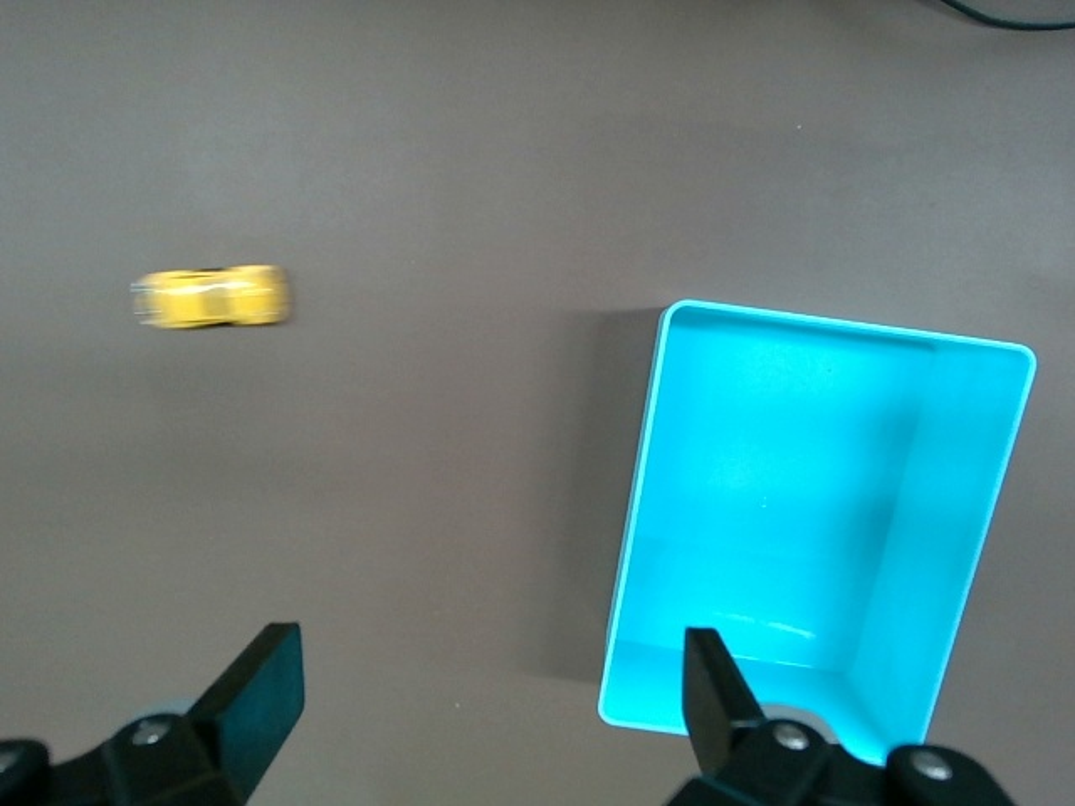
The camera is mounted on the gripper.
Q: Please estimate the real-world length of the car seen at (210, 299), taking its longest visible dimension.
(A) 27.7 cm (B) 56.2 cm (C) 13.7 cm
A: C
